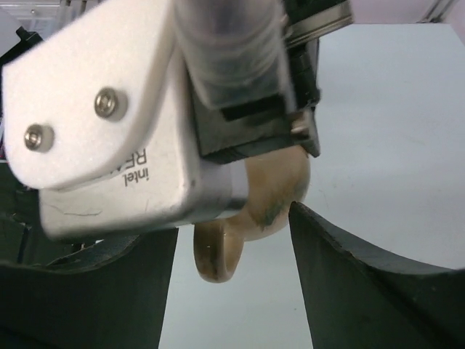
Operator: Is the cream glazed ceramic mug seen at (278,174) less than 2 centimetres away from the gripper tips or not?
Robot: No
